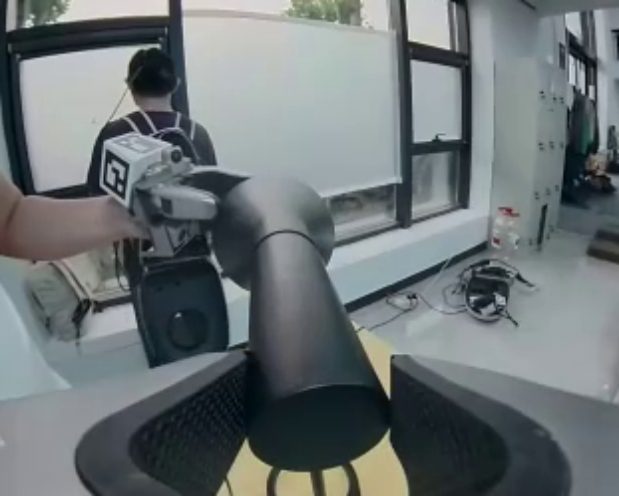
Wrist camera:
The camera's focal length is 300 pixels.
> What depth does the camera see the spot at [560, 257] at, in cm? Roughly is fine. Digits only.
234
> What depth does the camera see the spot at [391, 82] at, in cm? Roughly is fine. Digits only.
209
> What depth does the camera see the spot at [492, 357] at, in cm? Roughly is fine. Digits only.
154
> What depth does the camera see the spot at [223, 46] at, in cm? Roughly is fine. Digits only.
150
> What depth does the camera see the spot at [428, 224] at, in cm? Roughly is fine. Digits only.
253
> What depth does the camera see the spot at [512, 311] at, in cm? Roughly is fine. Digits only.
185
